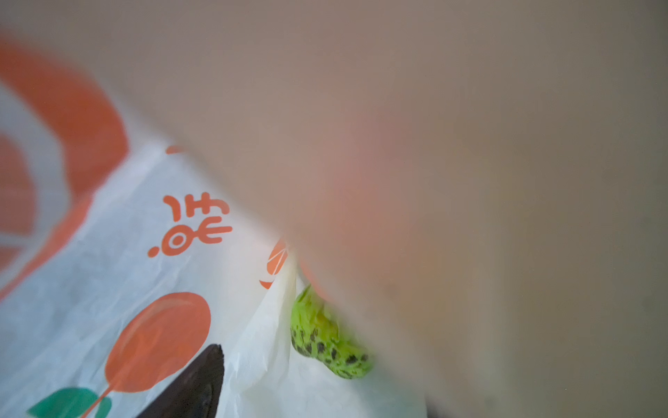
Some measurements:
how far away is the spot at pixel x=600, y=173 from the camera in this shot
14.4 cm.
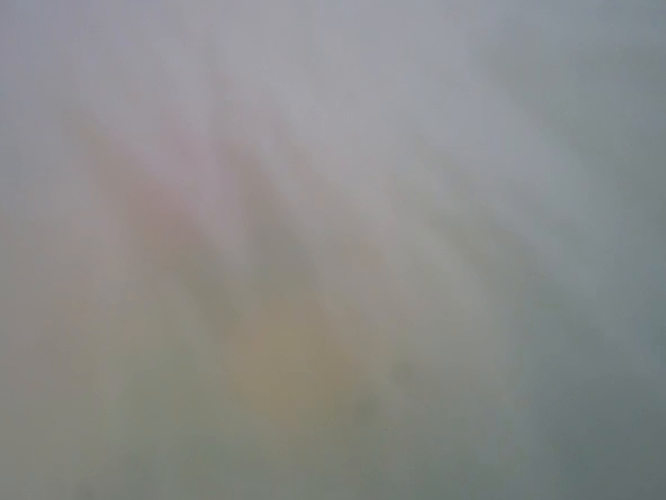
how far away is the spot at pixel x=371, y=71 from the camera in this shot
23.7 cm.
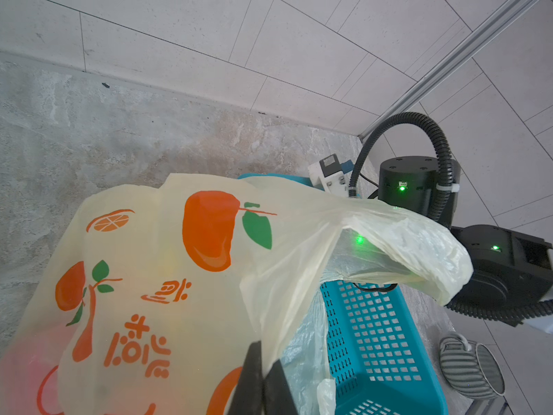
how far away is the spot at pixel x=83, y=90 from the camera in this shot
33.9 cm.
